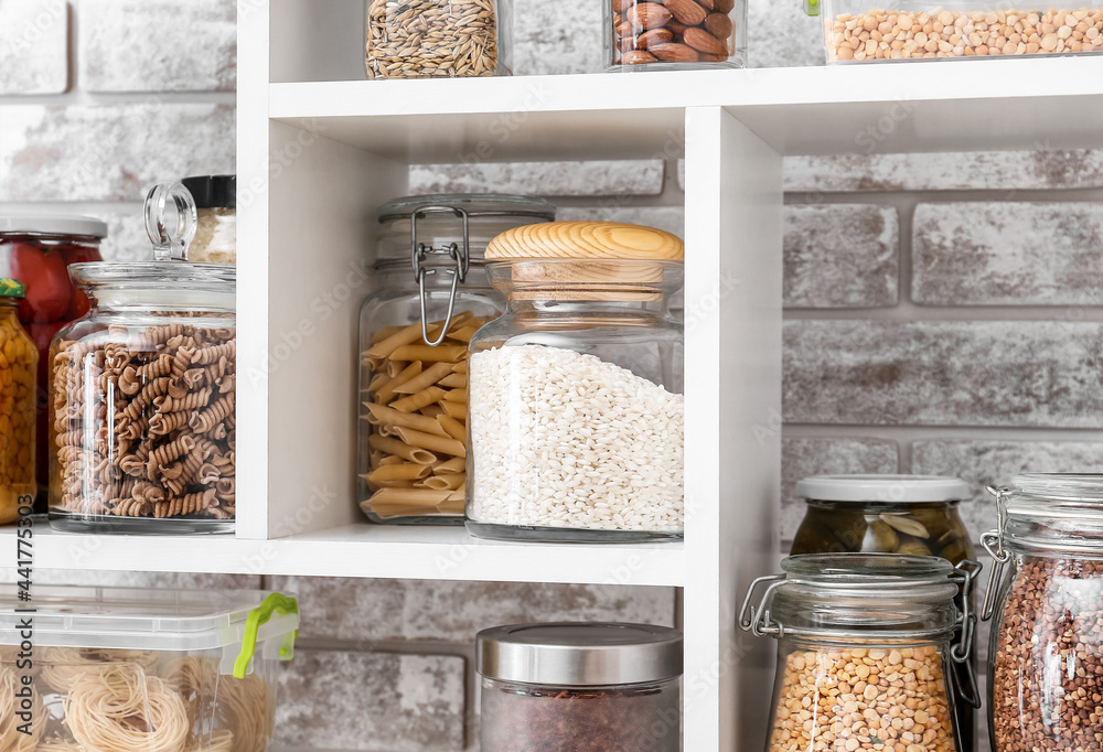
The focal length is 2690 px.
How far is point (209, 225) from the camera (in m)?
1.459
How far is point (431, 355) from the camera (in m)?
1.455
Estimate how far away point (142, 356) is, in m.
1.386
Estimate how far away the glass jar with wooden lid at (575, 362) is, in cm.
136.2
